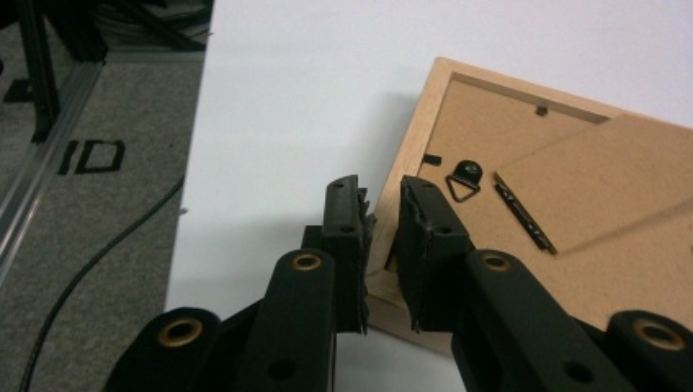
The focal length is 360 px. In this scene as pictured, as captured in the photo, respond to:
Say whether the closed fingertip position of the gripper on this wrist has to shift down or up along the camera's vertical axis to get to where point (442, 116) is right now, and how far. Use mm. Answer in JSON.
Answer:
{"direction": "up", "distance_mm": 35}

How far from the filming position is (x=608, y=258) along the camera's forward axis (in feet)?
0.394

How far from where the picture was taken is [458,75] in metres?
0.156

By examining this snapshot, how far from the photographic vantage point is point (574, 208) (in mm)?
124

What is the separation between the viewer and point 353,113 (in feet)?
0.582

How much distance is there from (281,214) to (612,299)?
11.1cm

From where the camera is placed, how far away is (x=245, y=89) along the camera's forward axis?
0.597 feet

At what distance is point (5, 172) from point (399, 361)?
4.078 ft

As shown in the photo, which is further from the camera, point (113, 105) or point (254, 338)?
point (113, 105)

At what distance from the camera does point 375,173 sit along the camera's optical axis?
0.515ft

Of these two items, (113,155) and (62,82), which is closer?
(113,155)

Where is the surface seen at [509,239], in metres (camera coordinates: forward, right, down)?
(0.108, 0.050, 0.013)

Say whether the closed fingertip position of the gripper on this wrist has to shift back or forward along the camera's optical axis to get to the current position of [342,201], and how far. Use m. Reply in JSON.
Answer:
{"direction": "back", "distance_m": 0.020}

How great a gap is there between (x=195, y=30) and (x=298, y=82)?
1177 mm

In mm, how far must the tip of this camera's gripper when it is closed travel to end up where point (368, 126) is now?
71

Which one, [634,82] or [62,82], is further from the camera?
[62,82]

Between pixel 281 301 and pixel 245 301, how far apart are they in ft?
0.219

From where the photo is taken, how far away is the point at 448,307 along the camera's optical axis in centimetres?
7.8

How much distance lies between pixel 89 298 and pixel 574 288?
0.958 meters

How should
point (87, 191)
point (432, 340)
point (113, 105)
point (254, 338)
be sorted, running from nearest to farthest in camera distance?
point (254, 338) < point (432, 340) < point (87, 191) < point (113, 105)

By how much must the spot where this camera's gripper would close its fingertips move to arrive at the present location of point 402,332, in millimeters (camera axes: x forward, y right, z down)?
(3, 8, 42)

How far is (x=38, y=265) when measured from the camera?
0.807m

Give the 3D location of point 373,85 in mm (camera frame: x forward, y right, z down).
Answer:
(191, 14, -60)

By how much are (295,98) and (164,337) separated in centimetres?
14.4

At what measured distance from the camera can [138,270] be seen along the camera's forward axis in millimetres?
824

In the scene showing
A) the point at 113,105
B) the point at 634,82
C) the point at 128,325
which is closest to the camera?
the point at 634,82

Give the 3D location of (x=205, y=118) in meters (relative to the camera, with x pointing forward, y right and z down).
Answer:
(0.168, -0.067, -0.037)
